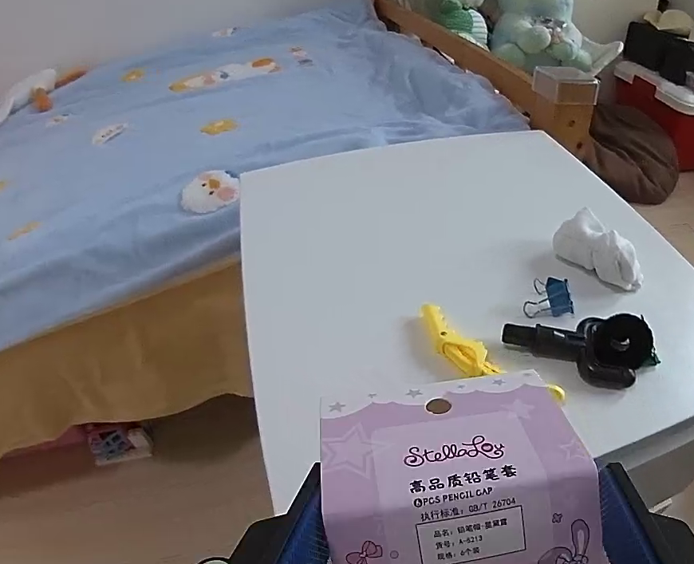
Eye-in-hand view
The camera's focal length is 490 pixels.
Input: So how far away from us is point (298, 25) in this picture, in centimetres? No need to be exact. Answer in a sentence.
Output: The distance from the camera to point (298, 25) is 131 centimetres.
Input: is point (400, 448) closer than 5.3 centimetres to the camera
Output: No.
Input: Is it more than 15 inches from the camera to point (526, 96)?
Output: Yes.
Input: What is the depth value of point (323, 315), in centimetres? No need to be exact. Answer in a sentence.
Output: Seen from the camera, point (323, 315) lies at a depth of 33 centimetres.
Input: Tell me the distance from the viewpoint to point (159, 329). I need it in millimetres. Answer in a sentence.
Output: Point (159, 329) appears at a camera distance of 594 millimetres.
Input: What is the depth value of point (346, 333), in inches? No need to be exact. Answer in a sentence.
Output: The estimated depth of point (346, 333) from the camera is 12 inches.
